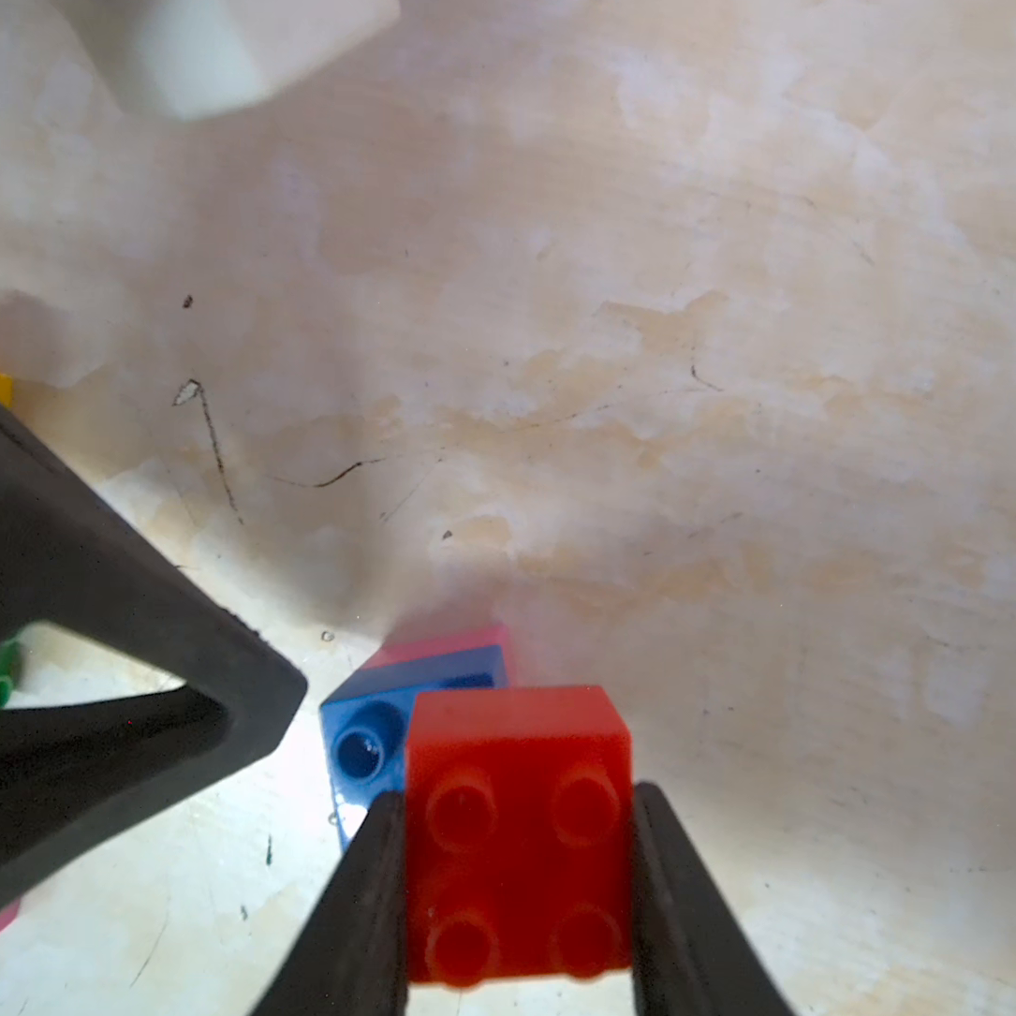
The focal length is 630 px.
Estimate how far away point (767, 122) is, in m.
0.150
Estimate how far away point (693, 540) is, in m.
0.147
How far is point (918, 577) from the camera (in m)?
0.144
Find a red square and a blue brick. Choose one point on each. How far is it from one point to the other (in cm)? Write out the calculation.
Red square: pixel (516, 757), depth ≈ 8.5 cm
Blue brick: pixel (366, 714), depth ≈ 10.8 cm
Gap across the image ≈ 2.6 cm
Depth gap = 10.8 - 8.5 = 2.3 cm
Distance = √(gap across the image² + depth gap²) = √(2.6² + 2.3²) = 3.5 cm
